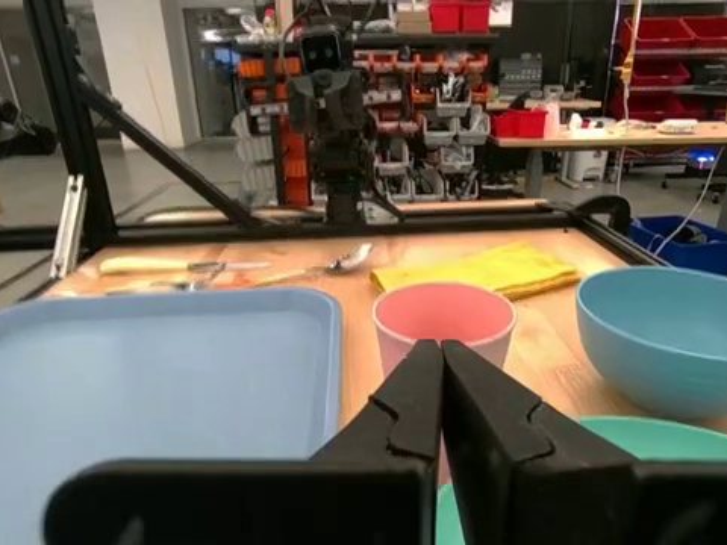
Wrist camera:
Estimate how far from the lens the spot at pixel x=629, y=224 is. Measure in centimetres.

77.4

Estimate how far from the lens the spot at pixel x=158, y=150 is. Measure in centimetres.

72.6

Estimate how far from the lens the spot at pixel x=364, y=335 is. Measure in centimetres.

47.7

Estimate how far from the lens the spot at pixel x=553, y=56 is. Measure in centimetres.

417.1

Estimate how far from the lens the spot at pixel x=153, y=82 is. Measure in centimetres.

494.5

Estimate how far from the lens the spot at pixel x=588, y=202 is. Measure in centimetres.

75.5

